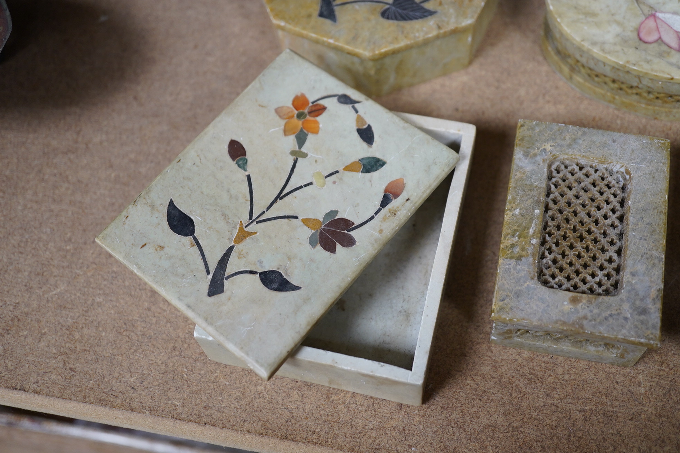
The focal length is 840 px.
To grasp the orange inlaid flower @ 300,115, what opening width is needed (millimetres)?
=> 21 mm.
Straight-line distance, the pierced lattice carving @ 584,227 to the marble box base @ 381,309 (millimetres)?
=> 97 mm.
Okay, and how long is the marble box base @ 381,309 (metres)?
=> 0.133 m.
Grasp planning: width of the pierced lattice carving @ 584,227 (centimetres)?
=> 3.3 cm.
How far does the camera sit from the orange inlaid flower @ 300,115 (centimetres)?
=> 38.0 cm.
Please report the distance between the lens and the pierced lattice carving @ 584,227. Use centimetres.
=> 35.0 cm.
